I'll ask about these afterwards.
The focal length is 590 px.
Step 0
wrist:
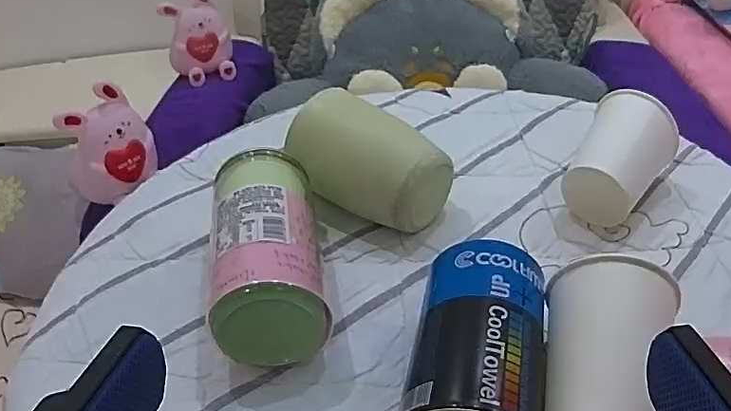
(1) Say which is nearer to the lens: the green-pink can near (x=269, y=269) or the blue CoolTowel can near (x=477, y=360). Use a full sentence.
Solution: Between the blue CoolTowel can near (x=477, y=360) and the green-pink can near (x=269, y=269), the nearer to the camera turns out to be the blue CoolTowel can.
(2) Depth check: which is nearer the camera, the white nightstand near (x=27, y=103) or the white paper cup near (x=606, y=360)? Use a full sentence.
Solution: Looking at the white nightstand near (x=27, y=103) and the white paper cup near (x=606, y=360), the camera sits closer to the white paper cup.
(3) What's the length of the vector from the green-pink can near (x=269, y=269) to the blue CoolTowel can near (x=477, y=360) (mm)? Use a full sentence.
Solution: Between the green-pink can near (x=269, y=269) and the blue CoolTowel can near (x=477, y=360), the distance is 113 mm.
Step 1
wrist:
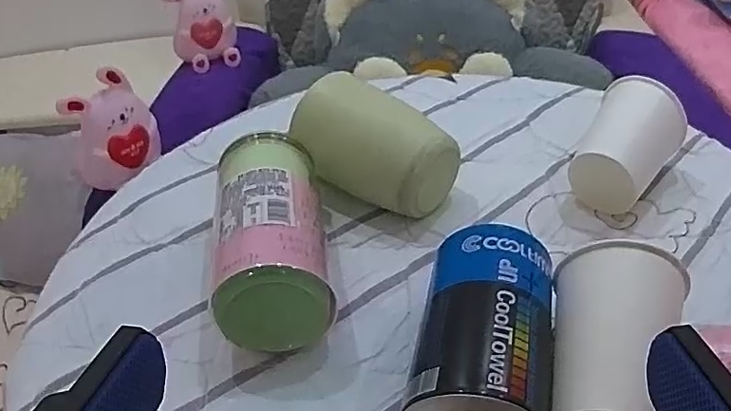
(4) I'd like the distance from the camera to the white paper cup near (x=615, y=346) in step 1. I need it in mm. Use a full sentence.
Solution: The range from the camera to the white paper cup near (x=615, y=346) in step 1 is 236 mm.
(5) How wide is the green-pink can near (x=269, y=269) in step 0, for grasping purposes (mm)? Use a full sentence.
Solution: A gripper closing on the green-pink can near (x=269, y=269) in step 0 needs an opening of about 64 mm.
